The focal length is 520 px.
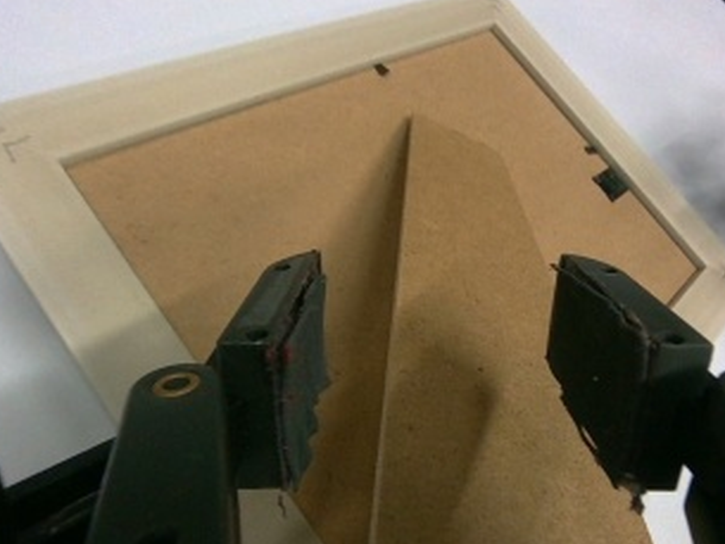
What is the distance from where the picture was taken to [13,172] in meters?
0.14

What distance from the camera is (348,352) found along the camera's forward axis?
15.6cm

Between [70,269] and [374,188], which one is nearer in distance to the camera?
[70,269]

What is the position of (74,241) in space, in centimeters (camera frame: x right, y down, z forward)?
(-7.6, -0.8, 14.1)

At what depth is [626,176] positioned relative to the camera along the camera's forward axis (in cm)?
23.4

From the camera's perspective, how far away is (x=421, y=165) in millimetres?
183

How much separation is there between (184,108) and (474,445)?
5.54 inches

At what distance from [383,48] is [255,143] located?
77mm

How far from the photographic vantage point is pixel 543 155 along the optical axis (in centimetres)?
22.5

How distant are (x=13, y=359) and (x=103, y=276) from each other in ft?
0.11

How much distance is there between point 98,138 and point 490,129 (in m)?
0.15

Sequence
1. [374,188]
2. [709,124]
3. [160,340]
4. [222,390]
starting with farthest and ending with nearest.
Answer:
[709,124]
[374,188]
[160,340]
[222,390]

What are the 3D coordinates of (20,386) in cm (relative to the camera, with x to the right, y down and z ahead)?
(-9.0, 3.0, 14.0)

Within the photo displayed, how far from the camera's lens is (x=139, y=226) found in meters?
0.15

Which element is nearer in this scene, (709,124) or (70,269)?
(70,269)

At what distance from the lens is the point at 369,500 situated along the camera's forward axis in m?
0.14

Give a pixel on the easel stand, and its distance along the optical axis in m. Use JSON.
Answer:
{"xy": [448, 350], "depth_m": 0.101}

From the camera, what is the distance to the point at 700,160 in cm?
29.6
